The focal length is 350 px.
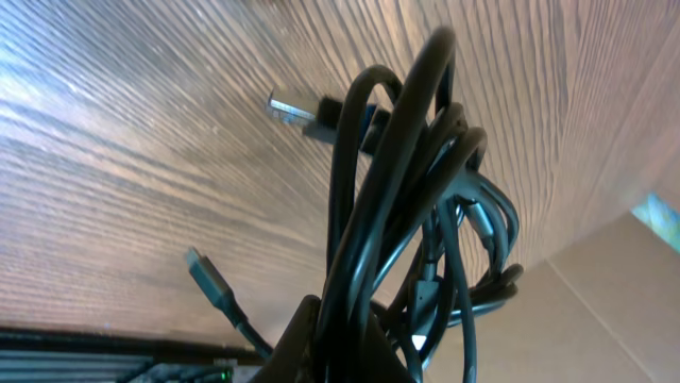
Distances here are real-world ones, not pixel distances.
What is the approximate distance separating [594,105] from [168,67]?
40.0 centimetres

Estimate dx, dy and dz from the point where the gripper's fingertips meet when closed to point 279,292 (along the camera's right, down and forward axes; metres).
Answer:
(-0.070, 0.082, 0.306)

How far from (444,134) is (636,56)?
0.356 m

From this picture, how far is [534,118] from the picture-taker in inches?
13.11

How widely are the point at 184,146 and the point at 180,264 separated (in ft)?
0.420

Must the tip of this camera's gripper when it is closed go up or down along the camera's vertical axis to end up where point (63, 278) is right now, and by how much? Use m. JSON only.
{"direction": "down", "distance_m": 0.029}

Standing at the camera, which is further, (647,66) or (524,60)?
(647,66)

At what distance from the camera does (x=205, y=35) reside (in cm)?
16.4

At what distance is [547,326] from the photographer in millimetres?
772

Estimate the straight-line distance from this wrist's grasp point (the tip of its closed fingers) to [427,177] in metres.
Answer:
0.045

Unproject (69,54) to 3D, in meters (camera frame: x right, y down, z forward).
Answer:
(-0.118, -0.060, 0.148)

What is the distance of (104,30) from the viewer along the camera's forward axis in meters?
0.147

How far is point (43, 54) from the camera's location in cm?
14.5

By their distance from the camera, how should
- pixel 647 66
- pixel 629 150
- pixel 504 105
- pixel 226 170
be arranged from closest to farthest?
pixel 226 170 < pixel 504 105 < pixel 647 66 < pixel 629 150

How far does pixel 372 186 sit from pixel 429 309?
85mm

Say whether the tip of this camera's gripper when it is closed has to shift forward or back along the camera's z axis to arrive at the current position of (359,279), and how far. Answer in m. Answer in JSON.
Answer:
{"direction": "back", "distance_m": 0.023}

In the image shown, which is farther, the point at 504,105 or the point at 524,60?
the point at 504,105

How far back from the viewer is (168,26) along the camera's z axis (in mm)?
155

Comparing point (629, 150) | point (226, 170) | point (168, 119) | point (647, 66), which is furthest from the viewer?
point (629, 150)

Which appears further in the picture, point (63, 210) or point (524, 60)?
point (524, 60)

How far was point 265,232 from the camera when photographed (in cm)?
30.2

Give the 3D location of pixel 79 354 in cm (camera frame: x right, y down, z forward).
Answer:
(-23.1, 14.3, 30.1)

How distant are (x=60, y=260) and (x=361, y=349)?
259 millimetres

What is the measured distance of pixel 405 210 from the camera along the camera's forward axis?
0.088 m

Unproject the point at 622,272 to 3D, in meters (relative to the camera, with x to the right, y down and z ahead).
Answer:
(0.622, 0.179, 0.757)

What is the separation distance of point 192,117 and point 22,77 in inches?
2.81

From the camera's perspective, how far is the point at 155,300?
1.034ft
